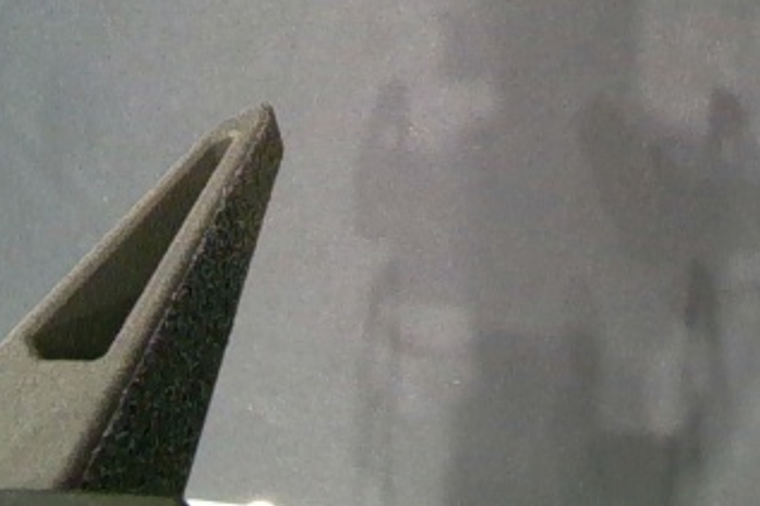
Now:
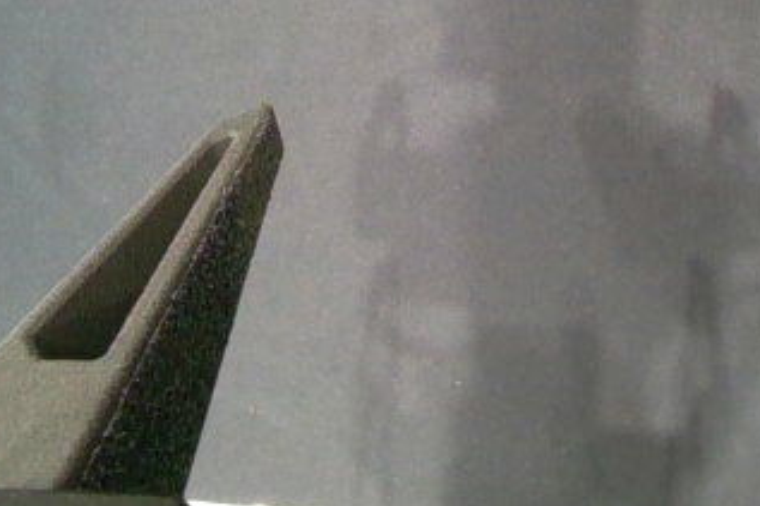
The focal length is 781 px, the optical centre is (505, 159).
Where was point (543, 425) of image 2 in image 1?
[542, 424]
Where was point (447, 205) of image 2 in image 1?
[445, 204]
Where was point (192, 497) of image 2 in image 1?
[193, 497]
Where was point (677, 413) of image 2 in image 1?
[677, 412]
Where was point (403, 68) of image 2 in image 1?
[402, 68]
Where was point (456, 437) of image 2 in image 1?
[455, 436]
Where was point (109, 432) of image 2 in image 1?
on the gripper
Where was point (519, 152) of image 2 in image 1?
[517, 151]
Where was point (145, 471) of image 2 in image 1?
on the gripper
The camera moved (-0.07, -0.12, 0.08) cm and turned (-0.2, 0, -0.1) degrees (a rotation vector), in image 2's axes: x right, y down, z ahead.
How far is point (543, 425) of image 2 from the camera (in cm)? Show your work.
In image 1: (542, 424)
Lens distortion: small
Corrected for the turn = (542, 424) rotated by (0.2, 0, 0.1) degrees = (541, 421)
Parallax in y = 421 - 425 = -4 px, too small to triangulate
Depth by eye ~ 26.9 cm
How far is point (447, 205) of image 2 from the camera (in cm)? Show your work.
In image 1: (445, 204)
Lens distortion: small
Corrected for the turn = (445, 204) rotated by (0.2, 0, 0.1) degrees = (445, 201)
Parallax in y = 201 - 205 = -4 px, too small to triangulate
Depth by eye ~ 25.5 cm
